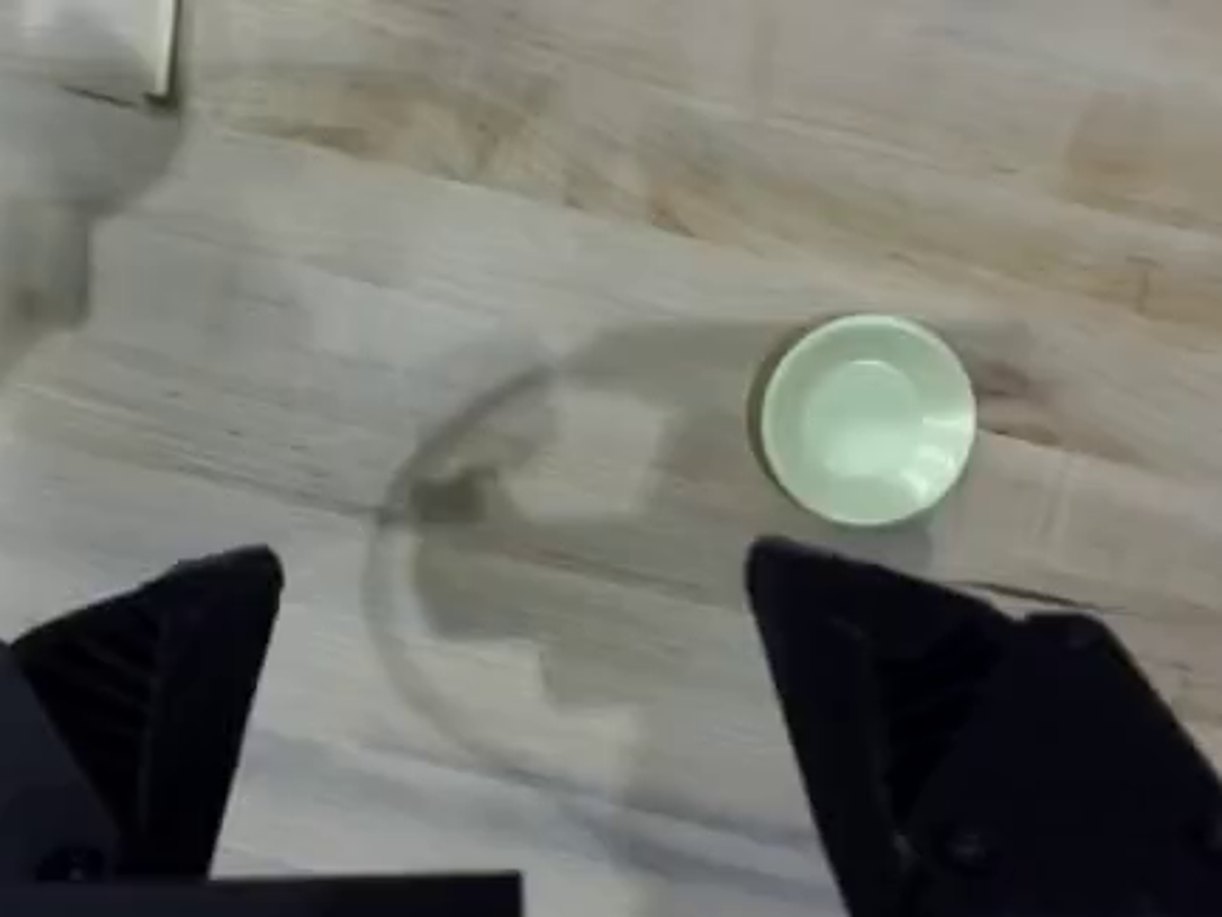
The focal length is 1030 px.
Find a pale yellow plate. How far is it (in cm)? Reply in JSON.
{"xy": [862, 404], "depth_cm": 39.1}
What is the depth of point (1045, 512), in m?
0.400
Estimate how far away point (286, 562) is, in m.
0.411
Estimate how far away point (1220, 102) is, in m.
0.385
